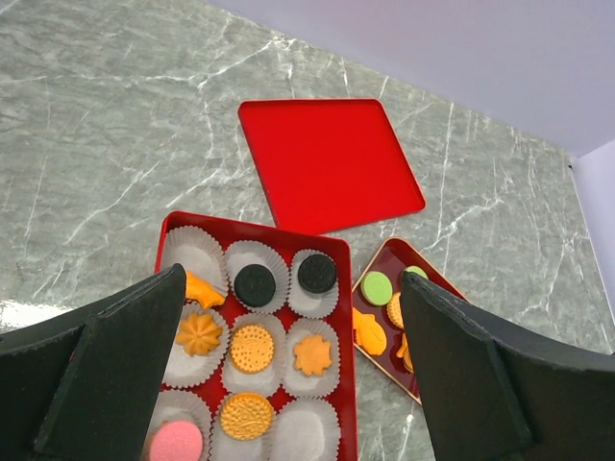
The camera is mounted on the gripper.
Suppose two grippers wait at opposite side edges of the image. Which one, right or left, has the longer reach to the pink disc?
Answer: right
When adding a border on one side to centre the pink disc, which side is left without a border, right or left?
Answer: right
